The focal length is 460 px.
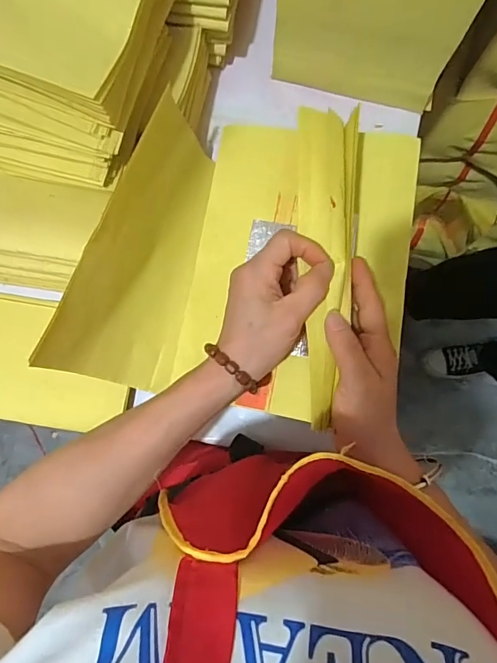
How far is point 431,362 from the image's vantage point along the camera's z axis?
1313 mm

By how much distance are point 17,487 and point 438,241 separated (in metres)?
1.061

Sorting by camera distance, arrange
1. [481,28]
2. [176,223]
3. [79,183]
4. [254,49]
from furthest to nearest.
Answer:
[481,28], [254,49], [176,223], [79,183]

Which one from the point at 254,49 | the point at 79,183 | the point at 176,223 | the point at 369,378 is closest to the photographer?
the point at 369,378

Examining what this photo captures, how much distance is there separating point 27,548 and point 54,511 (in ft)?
0.079

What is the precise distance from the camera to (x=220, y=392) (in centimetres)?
32.0

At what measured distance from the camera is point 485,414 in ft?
4.306

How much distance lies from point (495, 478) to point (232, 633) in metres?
1.372

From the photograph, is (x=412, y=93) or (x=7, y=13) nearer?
(x=7, y=13)

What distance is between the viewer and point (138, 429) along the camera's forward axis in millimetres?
313

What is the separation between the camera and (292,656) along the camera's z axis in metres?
0.168

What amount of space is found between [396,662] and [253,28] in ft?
1.759

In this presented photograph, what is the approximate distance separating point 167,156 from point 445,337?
3.979 feet

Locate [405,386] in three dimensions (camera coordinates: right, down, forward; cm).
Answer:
(47.3, 16.6, 138.5)

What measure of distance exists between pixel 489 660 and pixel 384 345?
182mm

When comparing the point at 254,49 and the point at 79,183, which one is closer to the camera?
the point at 79,183

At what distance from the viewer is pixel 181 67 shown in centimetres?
40.8

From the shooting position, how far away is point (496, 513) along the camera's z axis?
1294 mm

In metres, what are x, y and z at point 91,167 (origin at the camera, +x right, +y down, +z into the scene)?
(-0.120, -0.125, 0.351)

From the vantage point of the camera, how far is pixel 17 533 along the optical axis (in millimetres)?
281

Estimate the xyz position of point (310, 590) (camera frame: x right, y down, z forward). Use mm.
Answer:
(25, 105, 187)

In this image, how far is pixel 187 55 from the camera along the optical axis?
1.354ft
